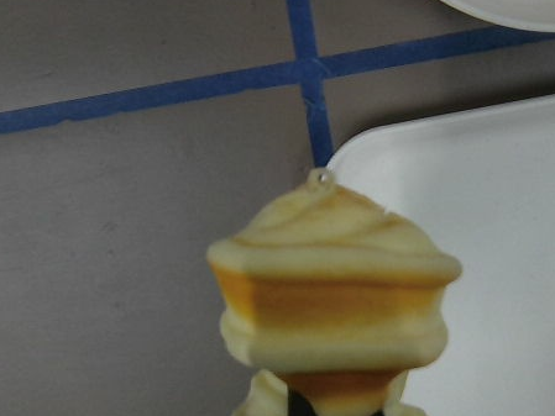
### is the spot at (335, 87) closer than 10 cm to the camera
No

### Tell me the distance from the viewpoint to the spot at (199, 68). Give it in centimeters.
Roughly 25.6 cm

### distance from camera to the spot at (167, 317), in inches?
Roughly 12.0 in

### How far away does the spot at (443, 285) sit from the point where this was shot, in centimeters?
Roughly 13.0 cm

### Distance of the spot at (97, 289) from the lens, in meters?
Roughly 0.301 m

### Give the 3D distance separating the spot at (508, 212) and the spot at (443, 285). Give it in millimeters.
Roughly 161 mm

